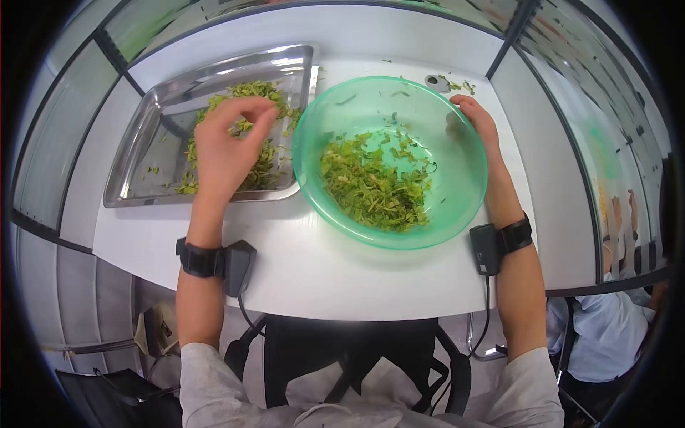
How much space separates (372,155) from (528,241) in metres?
0.255

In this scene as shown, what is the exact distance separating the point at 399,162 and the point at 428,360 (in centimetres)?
53.5

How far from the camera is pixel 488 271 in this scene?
0.775 ft

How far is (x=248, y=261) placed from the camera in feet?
0.740

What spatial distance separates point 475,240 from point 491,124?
0.537ft

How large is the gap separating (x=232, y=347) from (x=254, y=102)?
443 mm

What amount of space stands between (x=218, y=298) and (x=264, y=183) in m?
0.173

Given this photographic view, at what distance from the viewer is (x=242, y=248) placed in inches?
9.06

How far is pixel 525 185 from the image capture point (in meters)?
0.299

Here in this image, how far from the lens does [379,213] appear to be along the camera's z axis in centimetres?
26.9

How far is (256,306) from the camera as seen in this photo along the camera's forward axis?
0.912 ft

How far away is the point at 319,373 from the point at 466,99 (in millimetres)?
575

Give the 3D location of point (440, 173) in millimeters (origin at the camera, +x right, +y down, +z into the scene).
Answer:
(144, -53, 299)

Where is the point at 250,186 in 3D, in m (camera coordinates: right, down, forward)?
(-0.132, -0.032, 0.291)

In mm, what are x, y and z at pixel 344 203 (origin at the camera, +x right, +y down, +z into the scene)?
(1, -7, 269)

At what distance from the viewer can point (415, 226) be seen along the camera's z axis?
265 mm

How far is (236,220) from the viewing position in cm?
28.4

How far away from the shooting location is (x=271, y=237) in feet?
0.930
